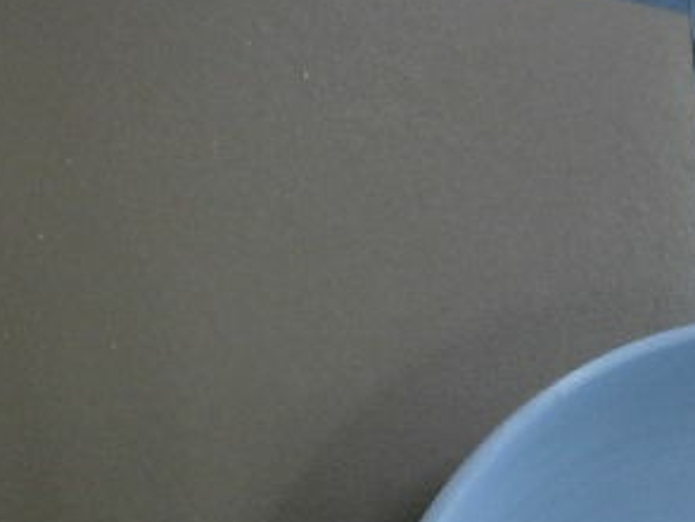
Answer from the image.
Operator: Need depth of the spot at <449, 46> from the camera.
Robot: 25.2 cm from the camera.
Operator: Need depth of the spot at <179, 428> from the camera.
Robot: 20.6 cm from the camera.
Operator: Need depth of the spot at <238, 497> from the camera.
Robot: 20.6 cm from the camera.
